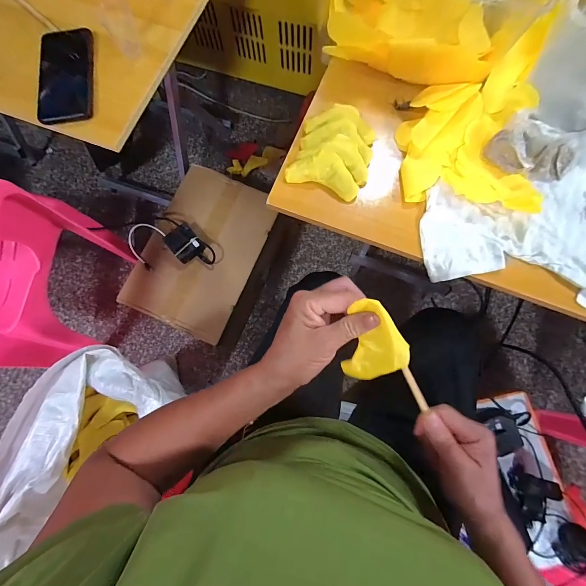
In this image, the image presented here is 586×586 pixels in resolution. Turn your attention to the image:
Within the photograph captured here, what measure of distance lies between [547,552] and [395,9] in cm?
103.9

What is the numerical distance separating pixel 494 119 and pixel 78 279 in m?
1.124

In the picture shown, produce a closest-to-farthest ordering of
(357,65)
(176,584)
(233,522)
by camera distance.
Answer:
1. (176,584)
2. (233,522)
3. (357,65)

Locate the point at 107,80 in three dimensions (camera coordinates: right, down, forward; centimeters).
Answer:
(-28.0, -32.0, 45.7)

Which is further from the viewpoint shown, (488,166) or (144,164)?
(144,164)

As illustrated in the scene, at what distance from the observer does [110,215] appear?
990 millimetres

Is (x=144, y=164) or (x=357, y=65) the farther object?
(x=144, y=164)

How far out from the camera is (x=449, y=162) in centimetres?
44.5

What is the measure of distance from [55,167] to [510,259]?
1.358 meters

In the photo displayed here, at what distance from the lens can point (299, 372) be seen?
0.886ft

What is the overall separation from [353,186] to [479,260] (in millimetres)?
205

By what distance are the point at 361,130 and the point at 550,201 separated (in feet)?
0.968

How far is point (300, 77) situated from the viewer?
1006 mm

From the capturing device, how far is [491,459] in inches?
11.50

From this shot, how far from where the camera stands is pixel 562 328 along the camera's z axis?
868mm

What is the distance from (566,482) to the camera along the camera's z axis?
2.662ft

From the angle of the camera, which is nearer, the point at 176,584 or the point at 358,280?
the point at 176,584

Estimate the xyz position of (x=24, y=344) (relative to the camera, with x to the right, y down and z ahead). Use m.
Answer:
(-0.575, 0.111, 0.650)

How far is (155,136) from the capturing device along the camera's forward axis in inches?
39.77

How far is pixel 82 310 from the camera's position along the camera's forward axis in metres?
0.932

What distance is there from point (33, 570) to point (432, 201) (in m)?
0.534

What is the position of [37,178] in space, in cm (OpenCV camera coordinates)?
(-89.1, -39.9, 105.6)

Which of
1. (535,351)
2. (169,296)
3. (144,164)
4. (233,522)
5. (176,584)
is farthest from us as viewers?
(144,164)
